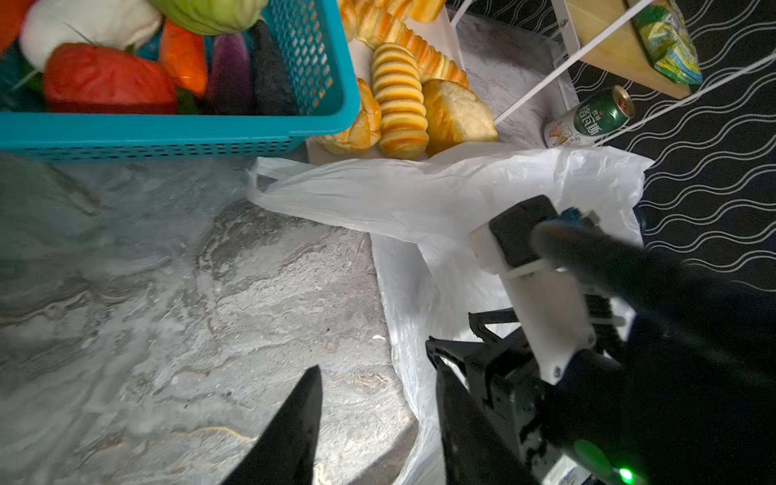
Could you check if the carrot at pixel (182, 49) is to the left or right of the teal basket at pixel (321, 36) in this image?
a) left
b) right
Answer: a)
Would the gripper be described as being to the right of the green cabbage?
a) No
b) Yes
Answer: b)
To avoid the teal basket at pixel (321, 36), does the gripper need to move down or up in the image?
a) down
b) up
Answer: a)
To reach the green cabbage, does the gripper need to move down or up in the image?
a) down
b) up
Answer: b)
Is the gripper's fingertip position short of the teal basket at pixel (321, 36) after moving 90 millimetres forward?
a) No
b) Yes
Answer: b)
